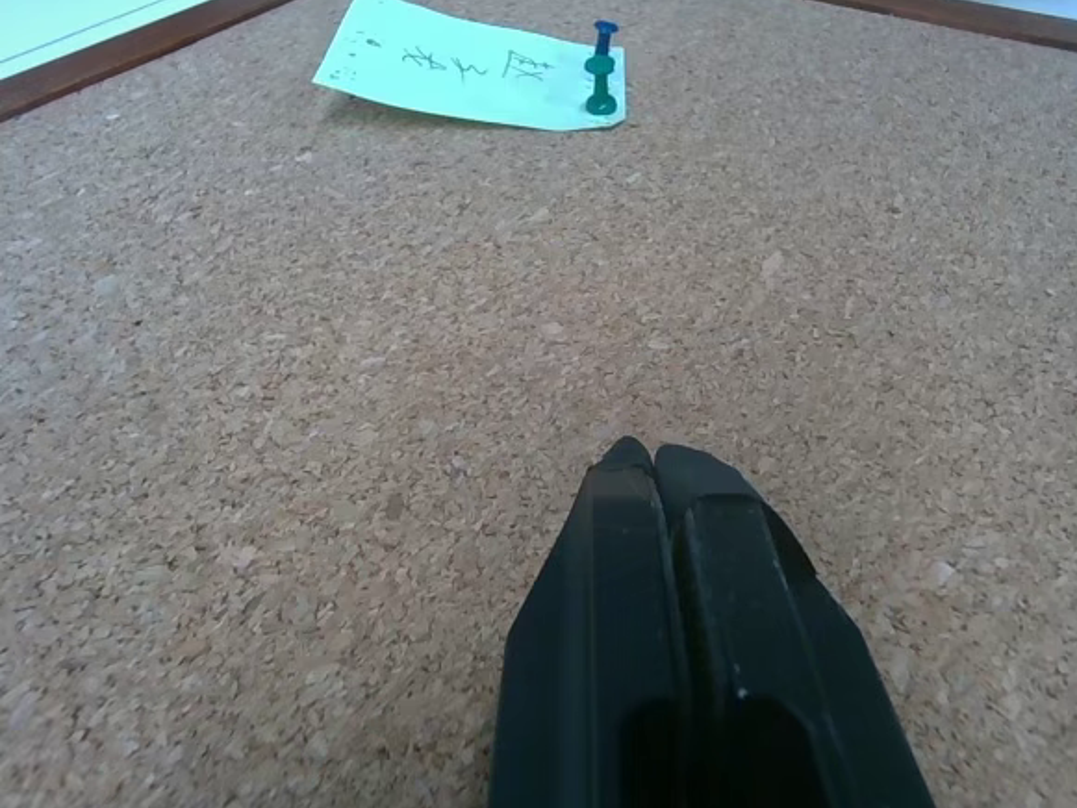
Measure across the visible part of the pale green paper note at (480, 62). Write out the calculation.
Physical span ≈ 7.8 cm
Edge pixels: (331, 43), (625, 82)
Span in the image = √((625 - 331)² + (82 - 43)²) = 297 px
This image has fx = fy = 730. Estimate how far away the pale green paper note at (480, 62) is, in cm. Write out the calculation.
Depth = focal length · physical span / span in the image = 730 · 7.8 / 297 = 19.2 cm
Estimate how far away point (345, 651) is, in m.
0.093
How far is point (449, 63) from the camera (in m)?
0.197
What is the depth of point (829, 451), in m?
0.115
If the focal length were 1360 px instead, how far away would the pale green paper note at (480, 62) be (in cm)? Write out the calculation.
Depth = focal length · physical span / span in the image = 1360 · 7.8 / 297 = 35.7 cm
